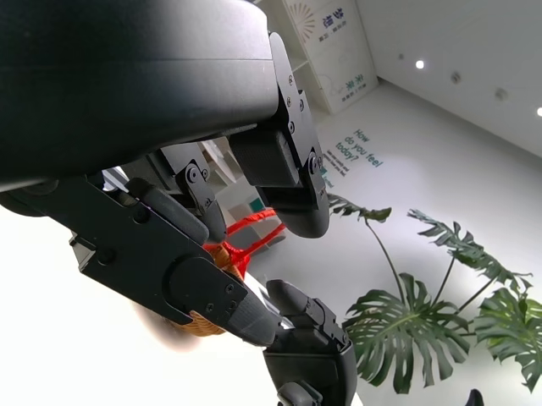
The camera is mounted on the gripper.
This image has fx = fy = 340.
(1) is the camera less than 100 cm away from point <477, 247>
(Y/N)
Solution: N
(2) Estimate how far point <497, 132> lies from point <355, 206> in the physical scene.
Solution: about 1.667 m
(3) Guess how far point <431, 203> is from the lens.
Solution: about 2.869 m
